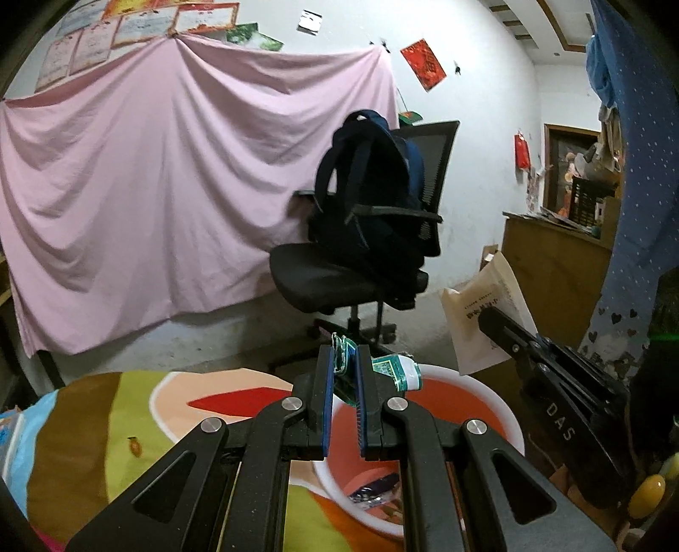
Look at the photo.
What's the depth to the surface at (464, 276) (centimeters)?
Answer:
203.2 cm or so.
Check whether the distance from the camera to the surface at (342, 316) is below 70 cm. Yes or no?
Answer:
No
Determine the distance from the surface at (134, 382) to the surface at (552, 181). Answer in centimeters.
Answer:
Approximately 435.6 cm.
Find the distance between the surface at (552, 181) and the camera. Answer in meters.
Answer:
The camera is 2.579 m from the surface at (552, 181).
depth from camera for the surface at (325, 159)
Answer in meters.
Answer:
0.711 m from the camera.
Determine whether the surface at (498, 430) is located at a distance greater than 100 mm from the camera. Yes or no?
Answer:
Yes
